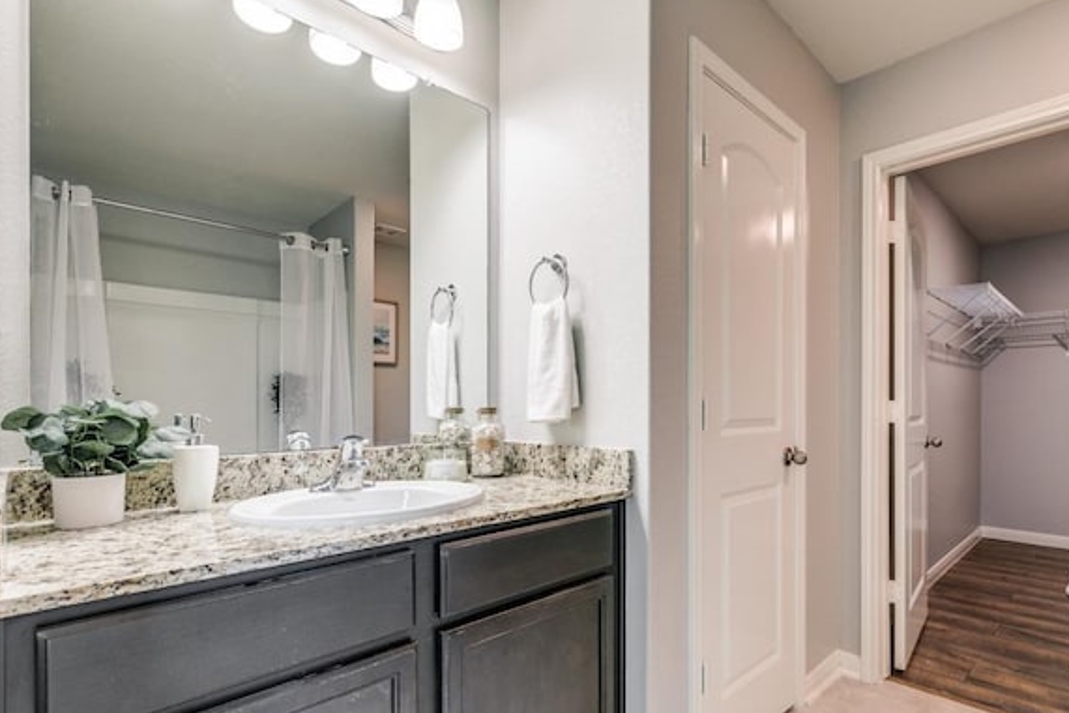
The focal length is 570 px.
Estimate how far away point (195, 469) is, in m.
1.179
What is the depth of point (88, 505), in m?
1.028
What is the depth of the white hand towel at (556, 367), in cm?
159.5
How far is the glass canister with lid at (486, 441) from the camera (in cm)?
168.9
